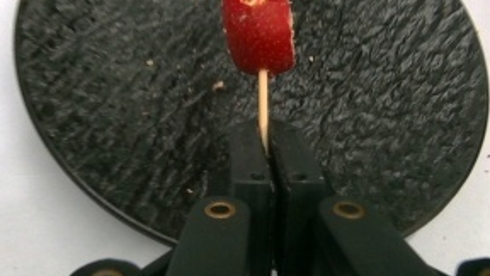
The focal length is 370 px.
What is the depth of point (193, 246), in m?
0.062
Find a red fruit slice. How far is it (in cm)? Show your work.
Position in the image: (256, 2)
Endpoints: (225, 27), (291, 20)
Size in the image = √((291 − 225)² + (27 − 20)²) = 66 px
Real size ≈ 1.7 cm
Distance from the camera = focal length × real size / size in the image = 370 × 1.7 / 66 = 9.5 cm
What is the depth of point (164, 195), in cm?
12.9
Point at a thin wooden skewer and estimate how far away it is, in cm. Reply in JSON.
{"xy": [262, 92], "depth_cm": 10.2}
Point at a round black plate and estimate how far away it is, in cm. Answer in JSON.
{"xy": [123, 58], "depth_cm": 15.7}
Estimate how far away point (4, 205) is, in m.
0.139
